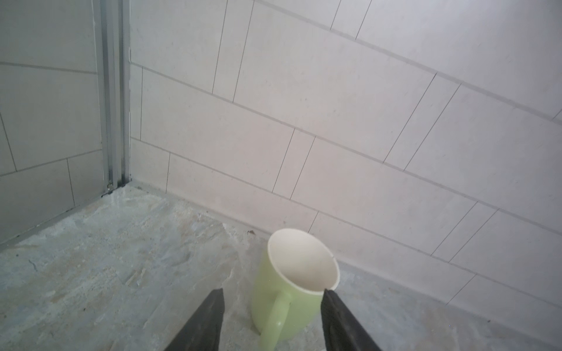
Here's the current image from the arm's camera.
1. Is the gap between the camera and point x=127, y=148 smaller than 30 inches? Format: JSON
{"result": true}
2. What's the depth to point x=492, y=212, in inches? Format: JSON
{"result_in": 13.3}
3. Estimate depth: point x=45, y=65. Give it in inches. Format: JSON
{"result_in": 9.9}
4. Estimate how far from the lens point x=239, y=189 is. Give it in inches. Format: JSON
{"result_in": 15.5}
